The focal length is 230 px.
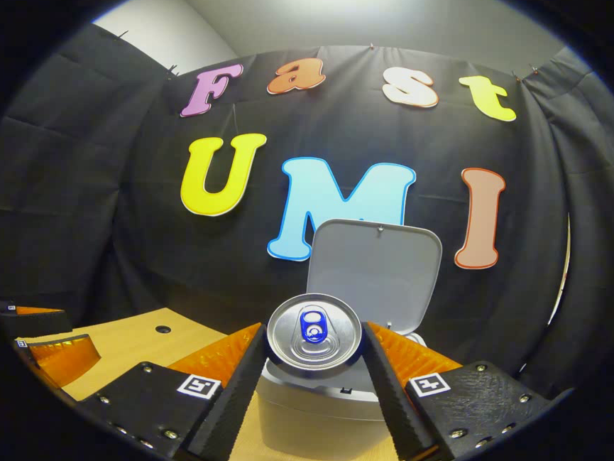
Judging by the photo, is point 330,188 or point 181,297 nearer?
point 330,188

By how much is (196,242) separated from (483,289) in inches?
33.34

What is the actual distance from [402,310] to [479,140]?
1.889ft

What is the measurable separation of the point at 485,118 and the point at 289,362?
818 millimetres

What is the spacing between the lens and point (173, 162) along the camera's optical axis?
69.5cm

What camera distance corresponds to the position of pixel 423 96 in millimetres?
518

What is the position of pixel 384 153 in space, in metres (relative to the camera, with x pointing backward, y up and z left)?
(-0.524, 0.222, -0.197)

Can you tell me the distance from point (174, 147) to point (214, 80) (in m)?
0.40

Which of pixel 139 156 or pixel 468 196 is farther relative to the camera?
pixel 139 156

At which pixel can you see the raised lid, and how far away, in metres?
(375, 269), 0.293 metres

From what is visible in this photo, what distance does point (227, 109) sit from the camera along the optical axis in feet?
2.26

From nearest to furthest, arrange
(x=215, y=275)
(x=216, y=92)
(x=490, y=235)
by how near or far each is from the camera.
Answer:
1. (x=490, y=235)
2. (x=215, y=275)
3. (x=216, y=92)

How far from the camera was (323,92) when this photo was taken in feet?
1.98

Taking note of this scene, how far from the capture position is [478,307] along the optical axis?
45.0 cm

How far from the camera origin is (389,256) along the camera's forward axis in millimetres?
285

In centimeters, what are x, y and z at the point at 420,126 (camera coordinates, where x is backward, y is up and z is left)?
(-50.8, 32.7, -31.3)

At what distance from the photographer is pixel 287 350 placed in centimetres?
11.9

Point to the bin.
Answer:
(317,407)

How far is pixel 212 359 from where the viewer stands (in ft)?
0.29
